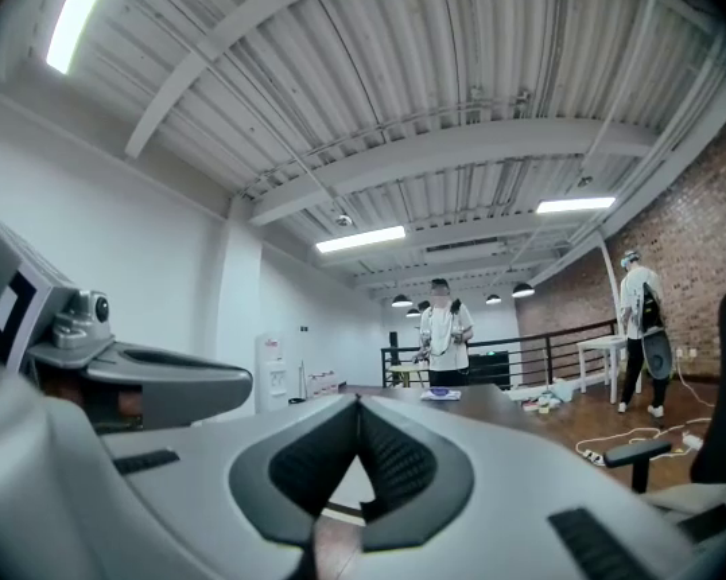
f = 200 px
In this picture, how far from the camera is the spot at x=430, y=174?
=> Looks like 2.22 metres.
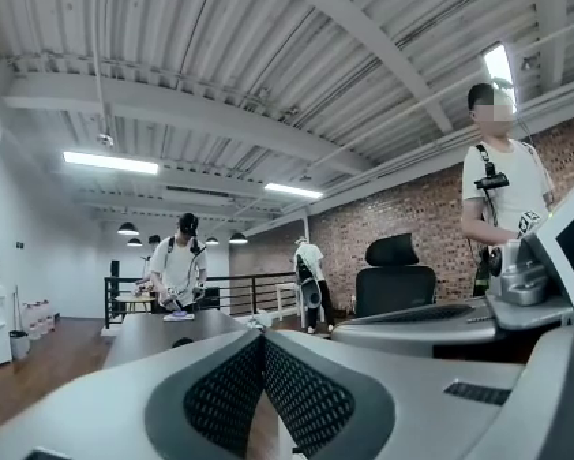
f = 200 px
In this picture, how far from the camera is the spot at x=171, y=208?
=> Looks like 4.88 metres.
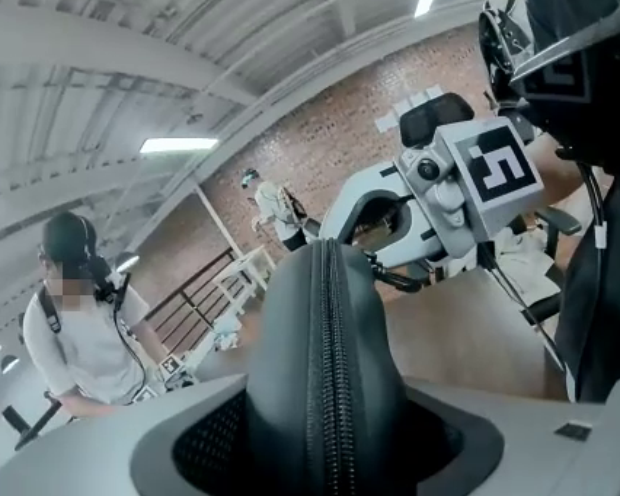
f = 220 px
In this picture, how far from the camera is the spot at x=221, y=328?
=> Looks like 3.03 metres.
